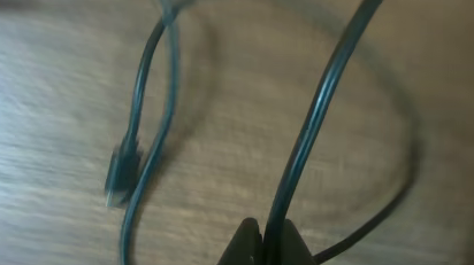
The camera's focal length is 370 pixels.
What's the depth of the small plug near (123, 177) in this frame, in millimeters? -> The depth is 141 millimeters.
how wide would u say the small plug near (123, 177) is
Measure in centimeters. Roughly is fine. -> Best guess: 1 centimeter.
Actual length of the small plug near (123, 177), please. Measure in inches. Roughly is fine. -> Somewhere around 1 inch.
